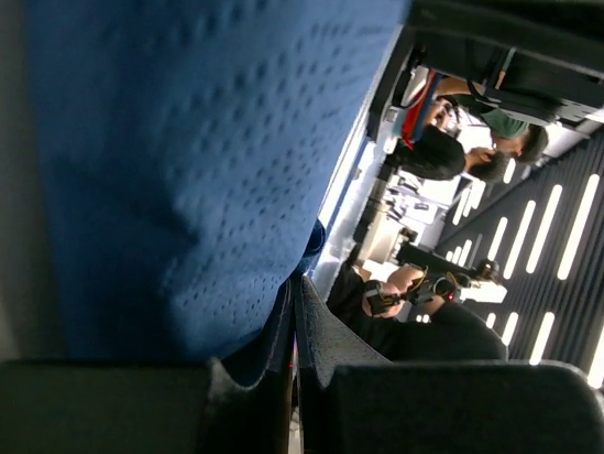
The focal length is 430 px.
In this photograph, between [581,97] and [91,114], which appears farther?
[581,97]

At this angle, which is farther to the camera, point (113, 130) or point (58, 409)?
point (113, 130)

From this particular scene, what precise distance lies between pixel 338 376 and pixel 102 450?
1.8 cm

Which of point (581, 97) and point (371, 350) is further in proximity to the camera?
point (581, 97)

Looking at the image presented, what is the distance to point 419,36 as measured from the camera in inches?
13.42

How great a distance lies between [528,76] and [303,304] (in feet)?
1.01

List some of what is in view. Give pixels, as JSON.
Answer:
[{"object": "napkin", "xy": [197, 161]}]

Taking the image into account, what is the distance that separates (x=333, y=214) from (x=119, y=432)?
0.32m

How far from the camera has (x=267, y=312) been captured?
0.346 ft

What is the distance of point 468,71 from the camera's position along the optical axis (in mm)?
363

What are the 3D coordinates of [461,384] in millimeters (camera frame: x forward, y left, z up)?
(32, -12, -12)

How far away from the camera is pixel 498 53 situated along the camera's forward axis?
341 mm

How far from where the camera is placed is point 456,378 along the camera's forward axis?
33 millimetres

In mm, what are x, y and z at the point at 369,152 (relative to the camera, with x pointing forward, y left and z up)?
(396, -58, 67)

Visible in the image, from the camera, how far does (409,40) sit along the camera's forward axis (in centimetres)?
33.2

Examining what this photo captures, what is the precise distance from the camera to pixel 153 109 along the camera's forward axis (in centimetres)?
5.2

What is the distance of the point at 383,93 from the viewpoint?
1.078ft
